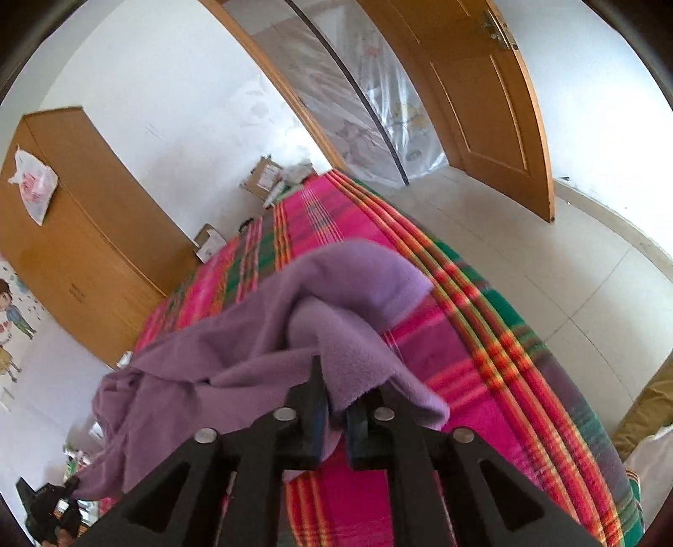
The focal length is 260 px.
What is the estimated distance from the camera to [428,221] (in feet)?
4.556

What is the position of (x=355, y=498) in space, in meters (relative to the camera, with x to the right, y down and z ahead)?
(0.013, 0.117, 0.115)

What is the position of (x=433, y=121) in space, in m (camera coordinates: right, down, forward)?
(0.707, -1.237, 1.425)

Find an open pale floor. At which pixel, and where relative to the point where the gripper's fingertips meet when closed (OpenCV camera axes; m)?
(526, 236), offset (0.900, -0.315, 0.809)

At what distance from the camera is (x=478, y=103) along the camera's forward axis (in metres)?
0.849

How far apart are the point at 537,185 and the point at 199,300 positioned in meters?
1.371

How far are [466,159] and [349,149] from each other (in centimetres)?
79.6

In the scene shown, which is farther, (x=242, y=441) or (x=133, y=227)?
(x=133, y=227)

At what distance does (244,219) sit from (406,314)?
57.69 inches

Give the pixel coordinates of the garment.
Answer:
(261,337)

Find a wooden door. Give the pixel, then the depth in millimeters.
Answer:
(492, 105), 771 millimeters

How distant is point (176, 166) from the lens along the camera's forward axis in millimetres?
1142

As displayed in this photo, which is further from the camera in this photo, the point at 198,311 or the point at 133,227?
the point at 133,227

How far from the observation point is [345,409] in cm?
8.9

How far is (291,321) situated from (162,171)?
154.6cm

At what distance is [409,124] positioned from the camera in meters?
1.498

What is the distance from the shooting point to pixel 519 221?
1.008 meters

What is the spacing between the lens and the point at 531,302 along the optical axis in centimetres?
76.6

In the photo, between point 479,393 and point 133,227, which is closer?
point 479,393

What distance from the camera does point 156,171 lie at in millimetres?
1119
